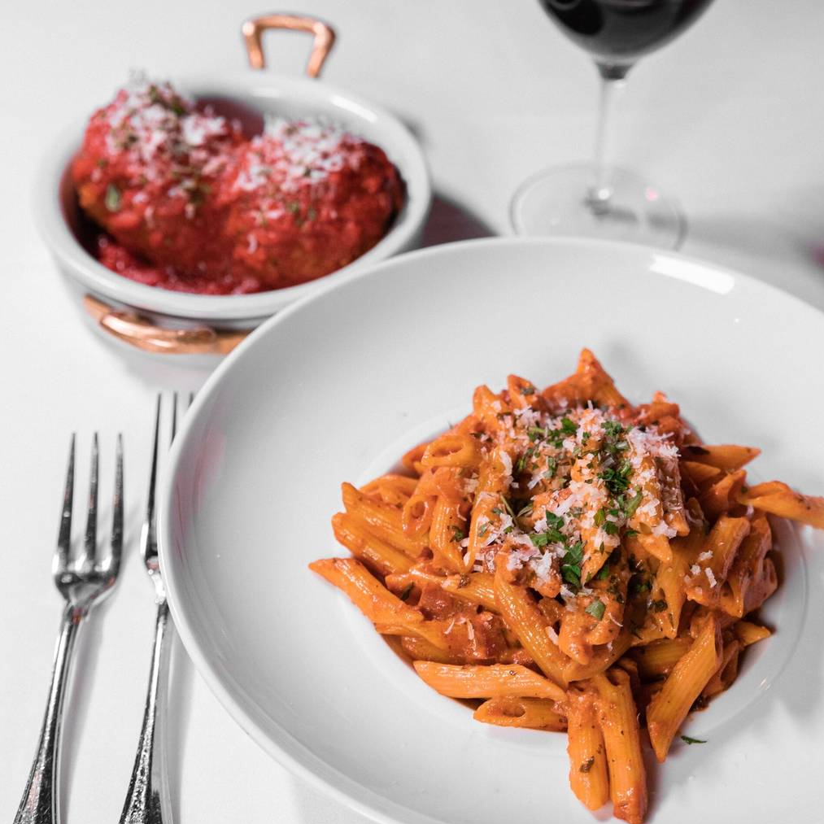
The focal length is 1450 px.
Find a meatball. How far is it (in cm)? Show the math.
Position in the image: (157, 177)
Edges: (126, 88), (194, 273)
Span in pixels = √((194 - 126)² + (273 - 88)²) = 197 px
Actual span ≈ 8.7 cm
Distance from the camera = focal length · actual span / span in pixels = 1450 · 8.7 / 197 = 64.0 cm
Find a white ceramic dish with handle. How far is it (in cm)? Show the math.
Position in the image: (226, 311)
Edges: (80, 307), (376, 106)
Span in pixels = √((376 - 80)² + (307 - 106)²) = 358 px
Actual span ≈ 15.7 cm
Distance from the camera = focal length · actual span / span in pixels = 1450 · 15.7 / 358 = 63.6 cm
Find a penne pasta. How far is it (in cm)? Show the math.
Position in the image: (572, 568)
Edges: (333, 521), (763, 603)
Span in pixels = √((763 - 333)² + (603 - 521)²) = 438 px
Actual span ≈ 15.2 cm
Distance from the camera = focal length · actual span / span in pixels = 1450 · 15.2 / 438 = 50.3 cm
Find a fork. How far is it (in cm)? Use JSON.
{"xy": [147, 795], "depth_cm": 50.1}
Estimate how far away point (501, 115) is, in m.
0.77
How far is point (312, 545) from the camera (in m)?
0.53
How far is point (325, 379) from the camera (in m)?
0.57
